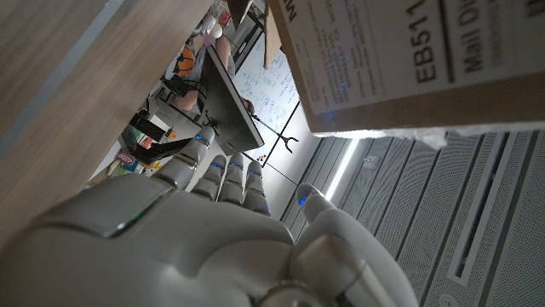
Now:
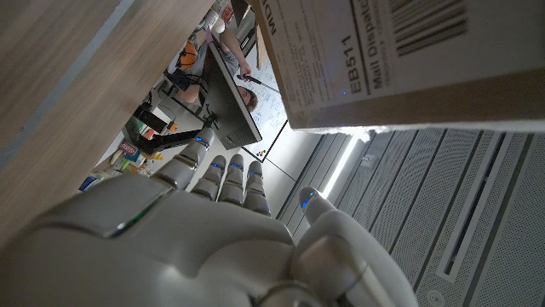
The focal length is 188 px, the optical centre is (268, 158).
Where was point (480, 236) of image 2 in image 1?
[491, 236]
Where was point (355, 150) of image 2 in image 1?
[356, 152]
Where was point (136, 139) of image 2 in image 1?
[133, 148]
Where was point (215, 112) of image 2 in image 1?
[214, 117]
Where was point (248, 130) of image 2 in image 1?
[248, 134]
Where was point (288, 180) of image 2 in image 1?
[289, 184]
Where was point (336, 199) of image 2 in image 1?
[340, 201]
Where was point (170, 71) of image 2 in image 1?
[168, 77]
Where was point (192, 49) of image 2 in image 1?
[190, 55]
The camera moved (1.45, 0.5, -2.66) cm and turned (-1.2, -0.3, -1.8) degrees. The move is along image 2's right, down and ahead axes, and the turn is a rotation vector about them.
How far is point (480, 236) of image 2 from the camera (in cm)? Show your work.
Same point in image 1: (491, 236)
Lens distortion: small, but non-square pixels can throw off triangulation
Depth by eye: about 99.8 cm
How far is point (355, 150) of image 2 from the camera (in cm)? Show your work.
Same point in image 1: (356, 152)
Lens distortion: small
With the camera's turn undone = (356, 152) rotated by (1.2, 0.3, 1.8) degrees = (357, 151)
Disparity in x = 357 - 355 = 2 px, too small to triangulate
Depth by eye: about 203.5 cm
